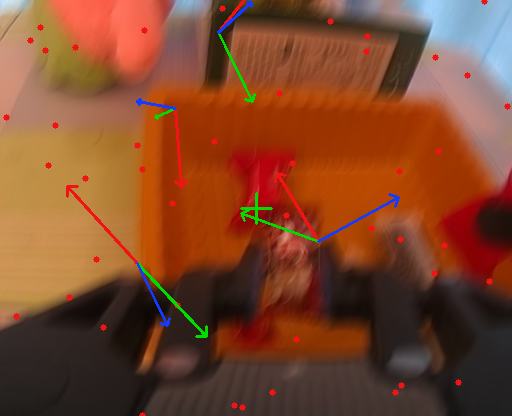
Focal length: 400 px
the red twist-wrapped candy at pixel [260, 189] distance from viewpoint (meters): 0.288
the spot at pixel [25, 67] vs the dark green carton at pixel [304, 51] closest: dark green carton at pixel [304, 51]
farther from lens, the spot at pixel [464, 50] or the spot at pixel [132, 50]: spot at pixel [464, 50]
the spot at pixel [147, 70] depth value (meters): 0.314
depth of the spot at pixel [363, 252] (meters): 0.305
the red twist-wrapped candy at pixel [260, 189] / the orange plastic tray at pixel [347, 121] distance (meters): 0.102
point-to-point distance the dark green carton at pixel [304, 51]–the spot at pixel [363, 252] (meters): 0.173
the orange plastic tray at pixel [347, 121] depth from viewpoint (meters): 0.324
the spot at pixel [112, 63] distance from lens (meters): 0.338
